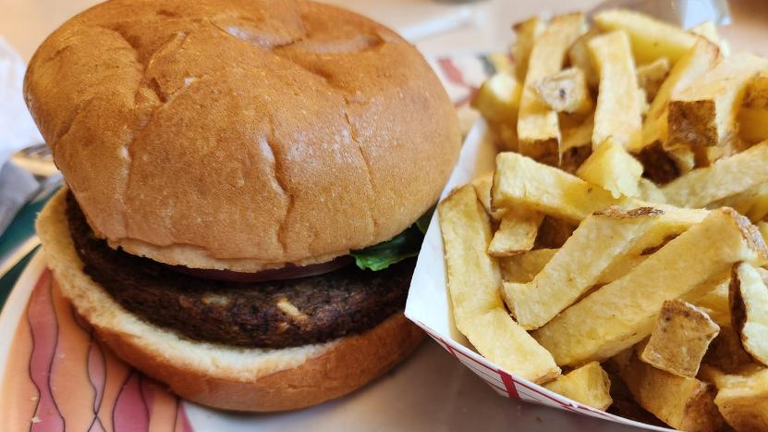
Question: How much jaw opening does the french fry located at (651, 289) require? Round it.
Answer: ~1 cm.

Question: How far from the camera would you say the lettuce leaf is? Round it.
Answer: ~25 cm.

